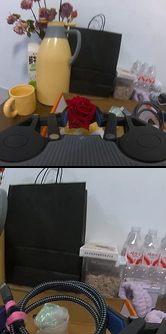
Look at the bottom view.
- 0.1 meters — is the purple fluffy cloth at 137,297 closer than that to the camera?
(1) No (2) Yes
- (1)
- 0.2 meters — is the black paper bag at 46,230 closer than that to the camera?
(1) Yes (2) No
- (2)
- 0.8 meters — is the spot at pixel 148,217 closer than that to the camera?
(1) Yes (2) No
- (1)
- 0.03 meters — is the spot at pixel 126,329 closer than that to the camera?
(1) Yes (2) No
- (2)
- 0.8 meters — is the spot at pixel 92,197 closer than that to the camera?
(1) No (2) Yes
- (2)
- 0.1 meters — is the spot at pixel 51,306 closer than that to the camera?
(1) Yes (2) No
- (2)
